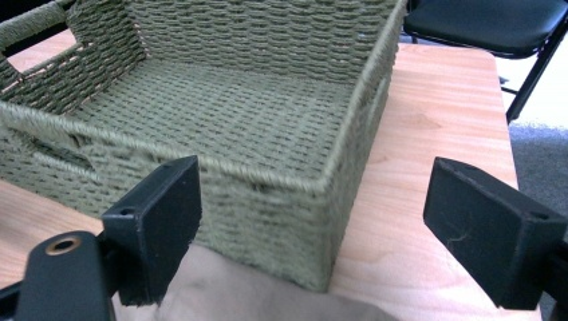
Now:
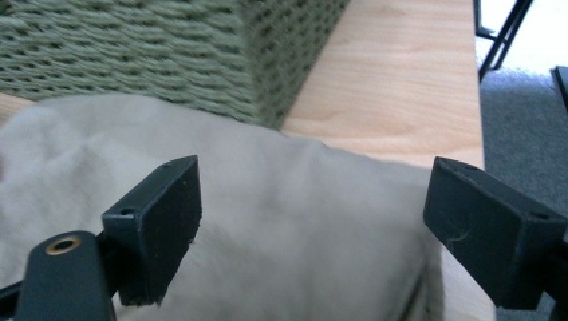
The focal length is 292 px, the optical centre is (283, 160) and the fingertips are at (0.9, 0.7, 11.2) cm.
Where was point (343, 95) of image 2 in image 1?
[390, 231]
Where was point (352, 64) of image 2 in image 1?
[395, 190]
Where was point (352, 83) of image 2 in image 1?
[397, 215]
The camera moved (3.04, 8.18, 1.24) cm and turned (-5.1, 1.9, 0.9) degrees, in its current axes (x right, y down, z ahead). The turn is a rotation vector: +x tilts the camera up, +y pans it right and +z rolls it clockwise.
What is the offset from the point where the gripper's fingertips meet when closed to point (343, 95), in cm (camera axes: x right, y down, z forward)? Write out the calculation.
In image 1: (390, 231)
Lens distortion: small
Without the rotation = (390, 231) rotated by (5.1, -1.9, -0.9) degrees = (378, 202)
Parallax in y = 202 - 95 = 107 px
Pixels from centre = 202 - 160 = 42 px
Depth = (focal length · move down - pixels from centre · move ahead) / parallax = (292 · 8.18 - 42 · 1.24) / 107 = (2388.56 - 52.08) / 107 = 2336.48 / 107 = 21.8 cm
Right of the camera = (x - centre x) · depth / focal length = (343 - 283) · 21.8 / 292 = 4.5 cm
Down from the camera = (y - centre y) · depth / focal length = (95 - 160) · 21.8 / 292 = -4.9 cm
From the fingertips = (right, down, depth) - fingertips = (4.5, -4.9, 21.8) - (0.9, 0.7, 11.2) = (3.6, -5.6, 10.6) cm
Between the fingers? no
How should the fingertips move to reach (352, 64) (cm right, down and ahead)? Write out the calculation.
In image 1: (395, 190)
Lens distortion: small
Without the rotation = (395, 190) rotated by (5.1, -1.9, -0.9) degrees = (384, 162)
Parallax in y = 162 - 64 = 98 px
Pixels from centre = 162 - 160 = 2 px
Depth = (focal length · move down - pixels from centre · move ahead) / parallax = (292 · 8.18 - 2 · 1.24) / 98 = (2388.56 - 2.48) / 98 = 2386.08 / 98 = 24.3 cm
Right of the camera = (x - centre x) · depth / focal length = (352 - 283) · 24.3 / 292 = 5.7 cm
Down from the camera = (y - centre y) · depth / focal length = (64 - 160) · 24.3 / 292 = -8.0 cm
From the fingertips = (right, down, depth) - fingertips = (5.7, -8.0, 24.3) - (0.9, 0.7, 11.2) = (4.8, -8.7, 13.1) cm
Between the fingers? no
